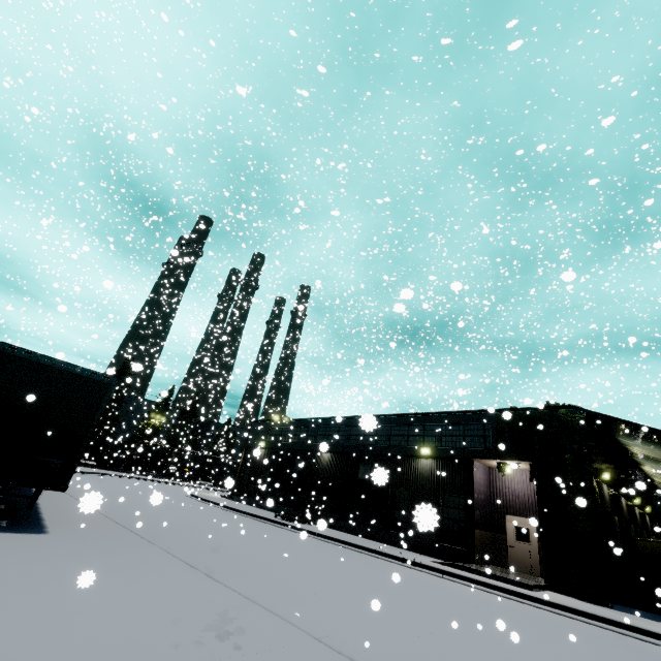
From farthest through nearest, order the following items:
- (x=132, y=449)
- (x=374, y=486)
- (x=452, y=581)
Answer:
(x=132, y=449) > (x=374, y=486) > (x=452, y=581)

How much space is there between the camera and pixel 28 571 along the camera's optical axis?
519 cm

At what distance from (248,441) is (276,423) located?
4723 mm

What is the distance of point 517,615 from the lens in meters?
9.93

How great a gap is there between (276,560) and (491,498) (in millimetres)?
13677

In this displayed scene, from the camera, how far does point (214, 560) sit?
30.8 ft

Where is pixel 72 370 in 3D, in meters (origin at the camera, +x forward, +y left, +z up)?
(8.48, 6.61, -1.02)

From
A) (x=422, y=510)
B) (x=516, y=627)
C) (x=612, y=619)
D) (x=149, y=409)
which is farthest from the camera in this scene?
(x=149, y=409)

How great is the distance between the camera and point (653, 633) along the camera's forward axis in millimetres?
9906

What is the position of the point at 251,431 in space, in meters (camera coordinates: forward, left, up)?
(35.97, 8.60, -10.96)

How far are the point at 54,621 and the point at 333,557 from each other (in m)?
12.0

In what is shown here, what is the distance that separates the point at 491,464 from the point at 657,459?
8.81m

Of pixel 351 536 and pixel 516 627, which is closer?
pixel 516 627

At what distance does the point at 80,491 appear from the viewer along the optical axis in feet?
62.9

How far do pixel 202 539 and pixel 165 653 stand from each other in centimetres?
968

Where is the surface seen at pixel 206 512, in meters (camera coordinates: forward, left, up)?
(20.67, 7.78, -11.40)

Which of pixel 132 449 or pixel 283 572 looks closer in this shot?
pixel 283 572

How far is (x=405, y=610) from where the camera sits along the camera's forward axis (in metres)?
8.09

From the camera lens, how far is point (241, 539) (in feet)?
44.5

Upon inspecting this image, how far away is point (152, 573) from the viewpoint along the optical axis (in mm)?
6223

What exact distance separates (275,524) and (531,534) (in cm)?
1455

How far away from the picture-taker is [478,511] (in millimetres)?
17688

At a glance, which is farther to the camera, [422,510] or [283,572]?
[283,572]
